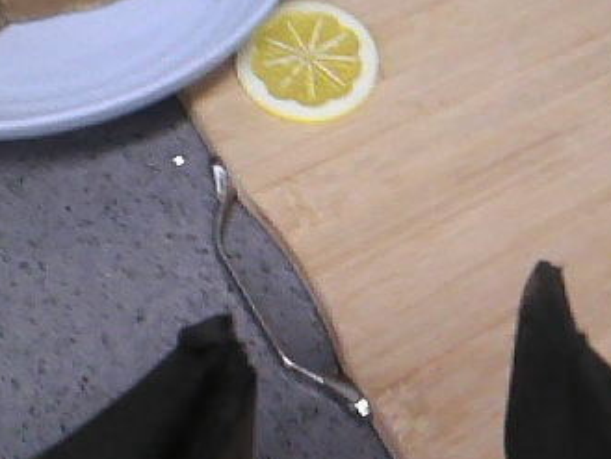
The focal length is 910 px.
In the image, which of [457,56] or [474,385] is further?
[457,56]

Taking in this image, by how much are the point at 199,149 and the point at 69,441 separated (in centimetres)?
28.3

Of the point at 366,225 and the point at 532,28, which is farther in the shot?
the point at 532,28

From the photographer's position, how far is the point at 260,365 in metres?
0.332

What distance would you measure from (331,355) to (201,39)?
132 millimetres

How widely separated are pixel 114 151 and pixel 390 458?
0.521 ft

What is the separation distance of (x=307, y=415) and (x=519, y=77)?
16.2 centimetres

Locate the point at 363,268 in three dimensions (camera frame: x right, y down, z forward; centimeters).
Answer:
(2.1, 1.4, 33.1)

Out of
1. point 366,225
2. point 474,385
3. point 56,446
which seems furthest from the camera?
point 366,225

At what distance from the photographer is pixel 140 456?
0.086m

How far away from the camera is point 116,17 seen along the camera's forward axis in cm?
36.7

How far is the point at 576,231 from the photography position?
1.125 feet

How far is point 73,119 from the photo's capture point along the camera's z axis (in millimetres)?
311

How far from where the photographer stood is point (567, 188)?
1.150ft

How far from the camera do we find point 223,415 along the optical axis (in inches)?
4.25

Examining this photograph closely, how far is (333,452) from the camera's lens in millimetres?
320

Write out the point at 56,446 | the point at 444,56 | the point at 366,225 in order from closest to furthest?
the point at 56,446, the point at 366,225, the point at 444,56

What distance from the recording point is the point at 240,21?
0.344 m

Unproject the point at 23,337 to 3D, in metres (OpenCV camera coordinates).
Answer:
(-0.097, 0.037, 0.334)

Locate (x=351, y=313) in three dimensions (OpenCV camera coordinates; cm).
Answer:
(1.6, 2.9, 32.3)

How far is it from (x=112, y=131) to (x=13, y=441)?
122mm

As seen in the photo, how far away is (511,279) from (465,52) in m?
0.103

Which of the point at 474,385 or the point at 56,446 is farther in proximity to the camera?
the point at 474,385
